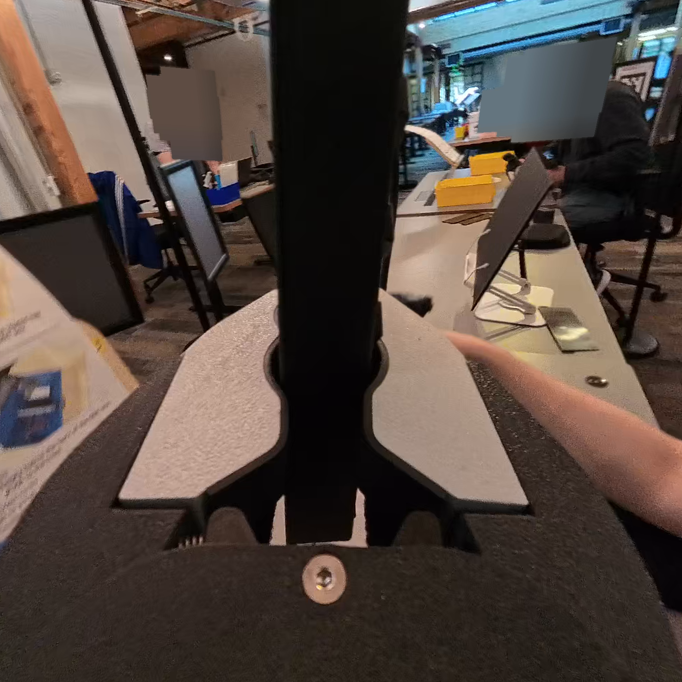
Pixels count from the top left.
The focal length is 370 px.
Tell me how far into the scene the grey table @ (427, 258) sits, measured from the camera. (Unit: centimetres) 140.0 centimetres
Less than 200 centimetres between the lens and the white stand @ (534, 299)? Yes
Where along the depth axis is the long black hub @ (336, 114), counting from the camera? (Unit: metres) 0.056 metres
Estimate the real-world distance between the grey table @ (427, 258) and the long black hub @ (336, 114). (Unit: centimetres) 141.1 centimetres
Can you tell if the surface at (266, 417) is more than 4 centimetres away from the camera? Yes
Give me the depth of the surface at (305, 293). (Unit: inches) 2.9 inches
